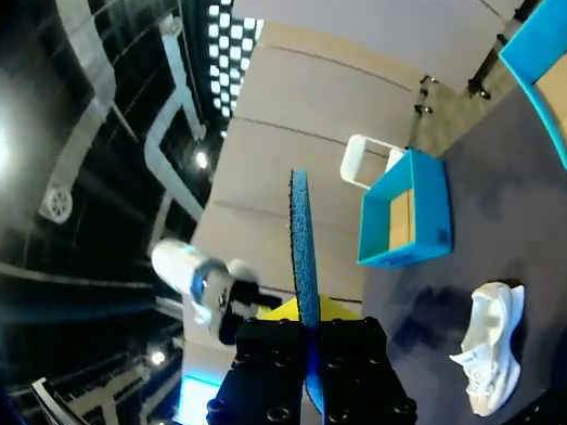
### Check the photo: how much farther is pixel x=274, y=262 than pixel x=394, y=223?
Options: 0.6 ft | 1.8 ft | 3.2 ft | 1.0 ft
3.2 ft

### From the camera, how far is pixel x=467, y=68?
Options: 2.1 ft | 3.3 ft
3.3 ft

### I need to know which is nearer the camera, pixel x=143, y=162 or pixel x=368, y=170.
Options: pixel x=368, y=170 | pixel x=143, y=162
pixel x=368, y=170

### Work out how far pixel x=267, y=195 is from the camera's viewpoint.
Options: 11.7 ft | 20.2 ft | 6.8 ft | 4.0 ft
6.8 ft

